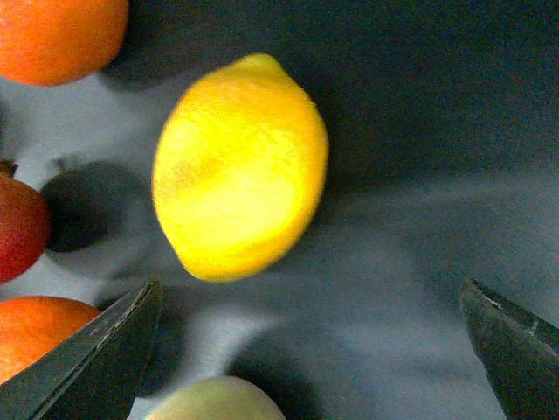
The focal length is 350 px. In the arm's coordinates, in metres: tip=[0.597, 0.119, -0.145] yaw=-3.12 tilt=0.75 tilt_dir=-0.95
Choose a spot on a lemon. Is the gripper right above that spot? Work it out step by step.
Lemon: at (240, 166)
Where the gripper would land: (358, 276)
Error right in the image ≈ -0.023 m
Error up in the image ≈ 0.039 m
Image right, in the arm's axes = (cos(yaw), sin(yaw)) = (cos(-3.12), sin(-3.12)) = (-1.000, -0.022)
Image up, in the arm's axes = (-sin(yaw), cos(yaw)) = (0.022, -1.000)
Move = error right × image right + error up × image up = -0.023 × (-1.000, -0.022) + 0.039 × (0.022, -1.000) = (0.024, -0.038) m
Target = tip + move = (0.597, 0.119) + (0.024, -0.038) = (0.621, 0.081) m
Length of the move = √(0.024² + (-0.038)²) = 0.045 m
Lined up (within 0.02 m)? 0.045 ≥ 0.02, so no
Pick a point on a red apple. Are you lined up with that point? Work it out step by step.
Red apple: at (17, 223)
Where the gripper would land: (358, 276)
Error right in the image ≈ -0.174 m
Error up in the image ≈ 0.021 m
Image right, in the arm's axes = (cos(yaw), sin(yaw)) = (cos(-3.12), sin(-3.12)) = (-1.000, -0.022)
Image up, in the arm's axes = (-sin(yaw), cos(yaw)) = (0.022, -1.000)
Move = error right × image right + error up × image up = -0.174 × (-1.000, -0.022) + 0.021 × (0.022, -1.000) = (0.174, -0.017) m
Target = tip + move = (0.597, 0.119) + (0.174, -0.017) = (0.771, 0.102) m
Length of the move = √(0.174² + (-0.017)²) = 0.175 m
Lined up (within 0.02 m)? 0.175 ≥ 0.02, so no
